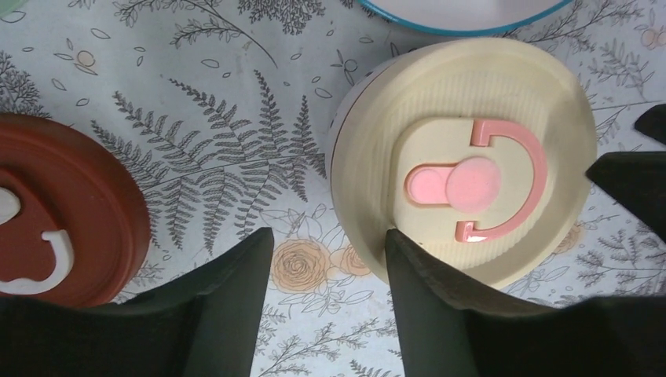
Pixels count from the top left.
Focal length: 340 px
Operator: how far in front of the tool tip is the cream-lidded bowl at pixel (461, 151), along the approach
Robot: About 0.8 inches.
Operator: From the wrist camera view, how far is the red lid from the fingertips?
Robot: About 5.1 inches.
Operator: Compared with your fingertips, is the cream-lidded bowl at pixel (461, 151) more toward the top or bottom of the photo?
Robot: Top.
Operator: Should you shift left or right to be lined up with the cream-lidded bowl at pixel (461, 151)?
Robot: Right.
